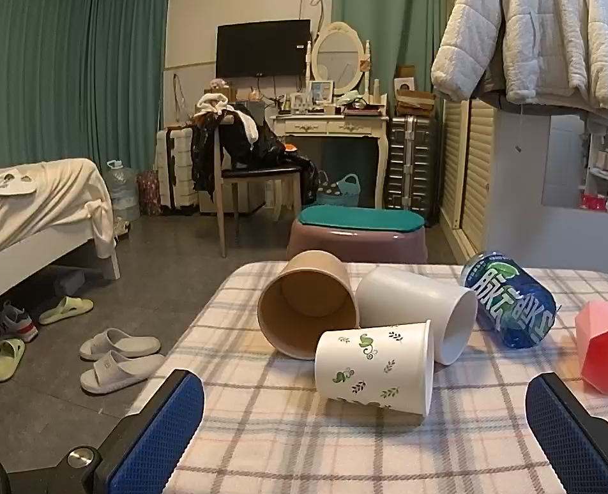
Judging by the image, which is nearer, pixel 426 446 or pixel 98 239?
pixel 426 446

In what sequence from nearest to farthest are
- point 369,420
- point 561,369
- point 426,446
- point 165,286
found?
point 426,446 < point 369,420 < point 561,369 < point 165,286

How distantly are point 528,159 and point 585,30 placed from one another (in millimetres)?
514

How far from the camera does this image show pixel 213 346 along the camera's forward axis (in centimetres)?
37.4

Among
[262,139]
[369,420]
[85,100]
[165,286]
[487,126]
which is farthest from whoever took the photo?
[85,100]

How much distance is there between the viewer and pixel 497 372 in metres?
0.309

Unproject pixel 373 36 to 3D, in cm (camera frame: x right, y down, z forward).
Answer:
(45.7, -154.2, 253.9)

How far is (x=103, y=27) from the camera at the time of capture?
9.884 feet

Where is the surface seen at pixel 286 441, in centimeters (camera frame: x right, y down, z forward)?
(-1.6, 13.6, 25.5)

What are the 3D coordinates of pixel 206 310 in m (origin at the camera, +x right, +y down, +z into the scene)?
(-0.114, 0.072, 0.445)

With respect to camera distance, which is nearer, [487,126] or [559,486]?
[559,486]

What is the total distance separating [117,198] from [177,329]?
1751 millimetres

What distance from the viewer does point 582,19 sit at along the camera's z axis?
2.758 feet

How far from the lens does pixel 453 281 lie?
0.492 meters

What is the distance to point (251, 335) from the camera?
392 mm

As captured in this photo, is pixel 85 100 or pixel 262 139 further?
pixel 85 100

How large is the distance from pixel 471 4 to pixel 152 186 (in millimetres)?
2632

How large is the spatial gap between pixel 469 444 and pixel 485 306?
162mm

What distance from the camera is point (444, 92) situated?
98.6cm

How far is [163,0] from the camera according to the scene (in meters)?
2.832

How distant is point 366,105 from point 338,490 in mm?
2470

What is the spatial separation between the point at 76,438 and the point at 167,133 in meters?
2.341

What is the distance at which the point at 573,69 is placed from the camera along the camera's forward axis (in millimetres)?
880
